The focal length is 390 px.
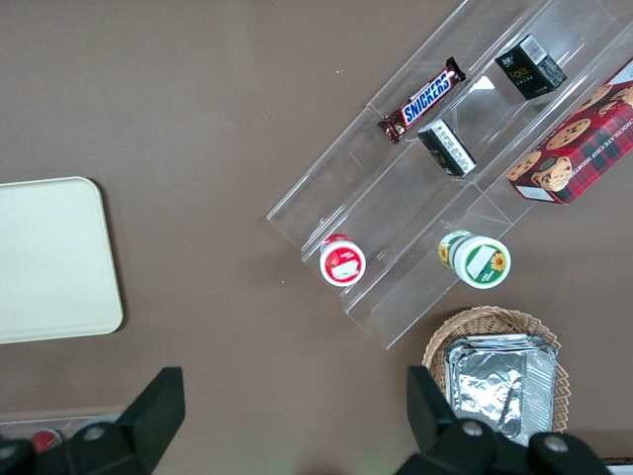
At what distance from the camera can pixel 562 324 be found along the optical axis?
0.660 metres

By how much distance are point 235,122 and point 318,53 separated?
0.524ft

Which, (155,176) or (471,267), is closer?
(471,267)

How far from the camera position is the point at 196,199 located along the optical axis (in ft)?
2.031

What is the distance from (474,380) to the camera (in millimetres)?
615

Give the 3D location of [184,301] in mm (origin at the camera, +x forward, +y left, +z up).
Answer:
(649, 228, -110)

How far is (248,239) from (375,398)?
1.140ft

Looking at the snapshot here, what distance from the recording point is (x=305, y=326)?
655mm

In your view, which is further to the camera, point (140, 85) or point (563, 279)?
point (563, 279)

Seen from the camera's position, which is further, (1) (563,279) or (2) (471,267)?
(1) (563,279)

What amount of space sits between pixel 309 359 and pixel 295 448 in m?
0.167

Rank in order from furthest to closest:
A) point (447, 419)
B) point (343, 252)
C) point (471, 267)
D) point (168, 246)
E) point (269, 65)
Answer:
1. point (168, 246)
2. point (269, 65)
3. point (343, 252)
4. point (471, 267)
5. point (447, 419)

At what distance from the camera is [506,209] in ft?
1.971

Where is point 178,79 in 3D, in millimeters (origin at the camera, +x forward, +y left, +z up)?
(587, 214, 231)

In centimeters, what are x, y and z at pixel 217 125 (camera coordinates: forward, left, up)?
(59.8, 16.1, 16.7)

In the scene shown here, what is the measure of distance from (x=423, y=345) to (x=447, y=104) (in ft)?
1.285

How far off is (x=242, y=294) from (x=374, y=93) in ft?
1.242

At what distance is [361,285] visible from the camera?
0.595 m

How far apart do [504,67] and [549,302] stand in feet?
1.308

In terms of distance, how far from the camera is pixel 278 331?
2.152ft

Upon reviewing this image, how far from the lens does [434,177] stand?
61.5 cm

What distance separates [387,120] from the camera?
511 millimetres

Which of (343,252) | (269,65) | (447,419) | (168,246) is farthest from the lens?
(168,246)
